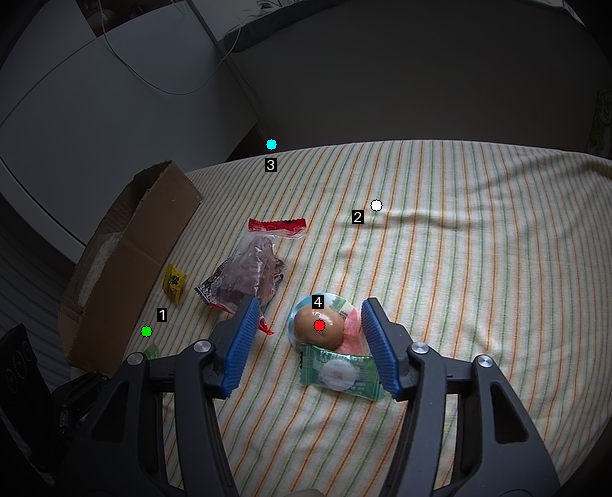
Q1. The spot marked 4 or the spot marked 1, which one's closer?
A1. the spot marked 4

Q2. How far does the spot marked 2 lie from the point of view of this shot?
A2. 16.4 cm

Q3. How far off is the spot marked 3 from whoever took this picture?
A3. 80.1 cm

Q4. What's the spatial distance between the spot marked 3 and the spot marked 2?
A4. 73.8 cm

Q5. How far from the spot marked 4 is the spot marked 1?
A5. 18.4 cm

